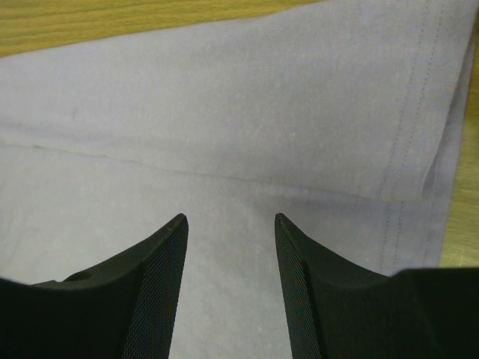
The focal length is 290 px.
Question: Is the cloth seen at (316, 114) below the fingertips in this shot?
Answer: No.

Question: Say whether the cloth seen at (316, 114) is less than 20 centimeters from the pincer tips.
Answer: Yes.

